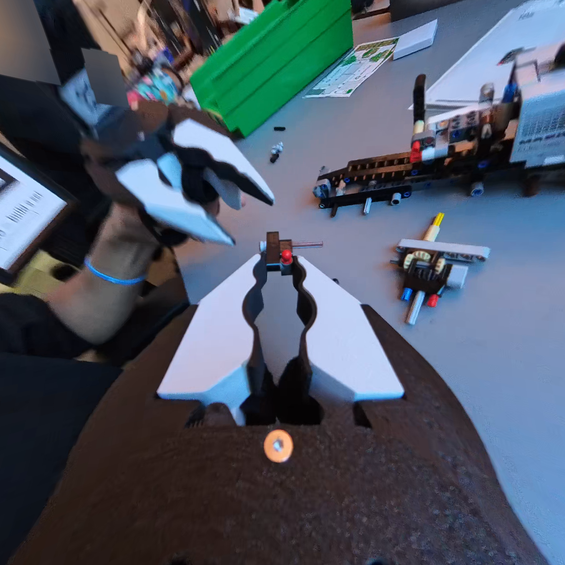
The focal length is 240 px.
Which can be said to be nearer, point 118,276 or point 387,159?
point 387,159

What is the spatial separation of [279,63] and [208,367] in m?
0.52

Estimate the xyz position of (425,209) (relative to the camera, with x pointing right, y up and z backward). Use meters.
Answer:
(0.119, 0.061, -0.197)

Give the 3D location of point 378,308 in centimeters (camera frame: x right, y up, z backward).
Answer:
(7.0, -1.9, -17.4)

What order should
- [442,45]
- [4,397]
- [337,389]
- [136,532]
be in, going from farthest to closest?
[442,45] > [4,397] > [337,389] > [136,532]

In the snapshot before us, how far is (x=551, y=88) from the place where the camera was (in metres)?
0.12

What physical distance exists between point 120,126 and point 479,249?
27.6cm

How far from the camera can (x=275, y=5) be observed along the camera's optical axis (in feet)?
1.65

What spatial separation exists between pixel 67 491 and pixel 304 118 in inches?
18.38

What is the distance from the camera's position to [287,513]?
0.04 metres

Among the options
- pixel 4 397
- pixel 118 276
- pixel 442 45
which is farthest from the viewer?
pixel 442 45

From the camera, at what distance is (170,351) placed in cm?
7.5

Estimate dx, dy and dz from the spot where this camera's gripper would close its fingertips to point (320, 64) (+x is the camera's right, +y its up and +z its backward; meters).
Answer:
(0.072, 0.387, -0.286)

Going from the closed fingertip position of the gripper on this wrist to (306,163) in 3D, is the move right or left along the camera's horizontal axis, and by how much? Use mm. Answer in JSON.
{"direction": "right", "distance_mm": 33}

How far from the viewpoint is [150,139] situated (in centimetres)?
18.0

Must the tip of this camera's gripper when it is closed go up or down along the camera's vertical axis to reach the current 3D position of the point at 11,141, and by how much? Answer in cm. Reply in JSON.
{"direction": "up", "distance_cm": 37.1}

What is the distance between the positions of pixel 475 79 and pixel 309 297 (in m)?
0.32

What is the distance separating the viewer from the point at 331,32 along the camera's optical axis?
412 millimetres

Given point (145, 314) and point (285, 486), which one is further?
point (145, 314)

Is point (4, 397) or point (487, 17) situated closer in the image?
point (4, 397)

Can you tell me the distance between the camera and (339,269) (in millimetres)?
207

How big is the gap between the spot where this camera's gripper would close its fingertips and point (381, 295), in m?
0.08

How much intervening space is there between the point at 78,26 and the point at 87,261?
0.21 metres

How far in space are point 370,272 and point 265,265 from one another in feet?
0.33

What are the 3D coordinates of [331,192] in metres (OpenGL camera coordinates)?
(0.054, 0.099, -0.260)

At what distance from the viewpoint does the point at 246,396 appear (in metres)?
0.08

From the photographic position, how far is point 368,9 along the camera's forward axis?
1.668 feet
